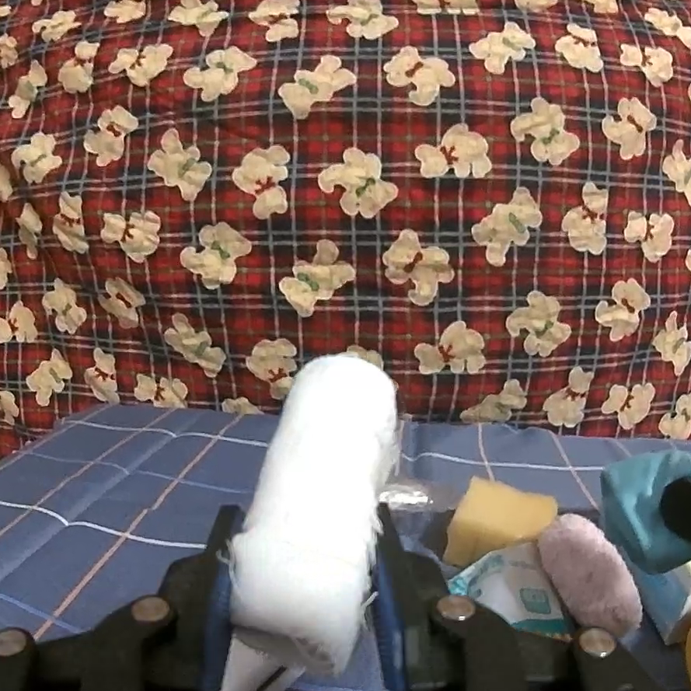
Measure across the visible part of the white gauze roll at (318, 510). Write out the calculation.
True span ≈ 2.8 cm
Endpoints: (253, 497), (377, 522)
Span in pixels = √((377 - 253)² + (522 - 497)²) = 126 px
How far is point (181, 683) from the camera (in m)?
0.064
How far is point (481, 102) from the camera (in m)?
0.381
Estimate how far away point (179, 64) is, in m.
0.412
